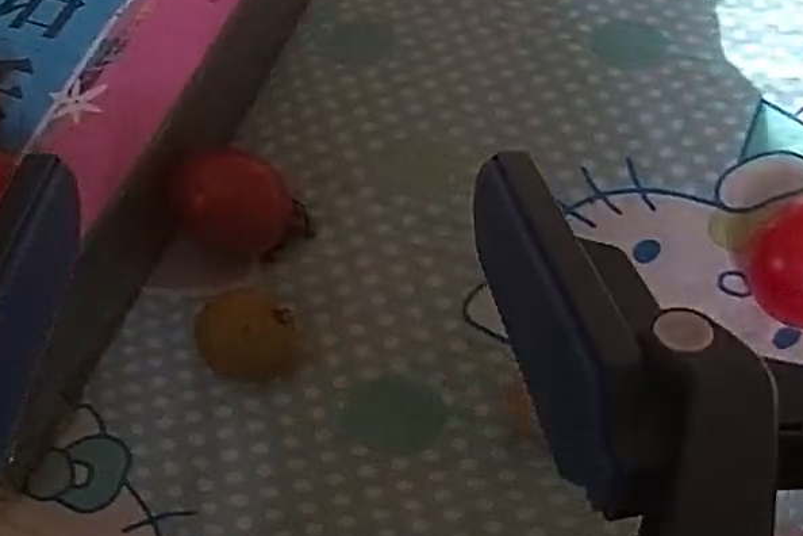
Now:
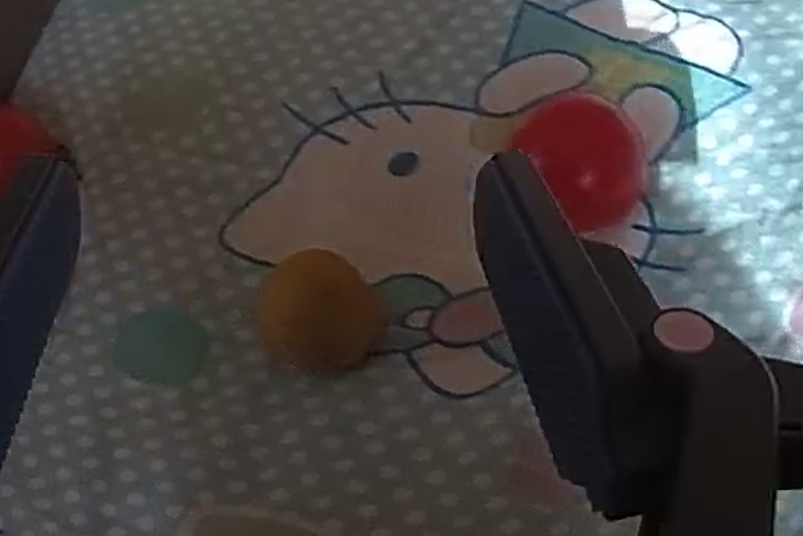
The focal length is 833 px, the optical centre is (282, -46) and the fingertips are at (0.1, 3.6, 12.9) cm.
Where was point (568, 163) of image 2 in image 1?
[798, 263]
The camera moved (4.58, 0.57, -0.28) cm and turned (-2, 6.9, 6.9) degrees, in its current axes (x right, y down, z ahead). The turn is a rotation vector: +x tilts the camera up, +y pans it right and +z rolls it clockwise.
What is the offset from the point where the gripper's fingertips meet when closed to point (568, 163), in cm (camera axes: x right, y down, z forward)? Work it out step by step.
Match in image 1: (798, 263)
Lens distortion: too large to triangulate
Depth ≈ 16.9 cm
Right of the camera ≈ 6.2 cm
Down from the camera ≈ 4.5 cm
From the fingertips = (right, down, depth) - fingertips = (6.2, 4.5, 16.9) - (0.1, 3.6, 12.9) = (6.1, 0.9, 4.0) cm
Between the fingers? no
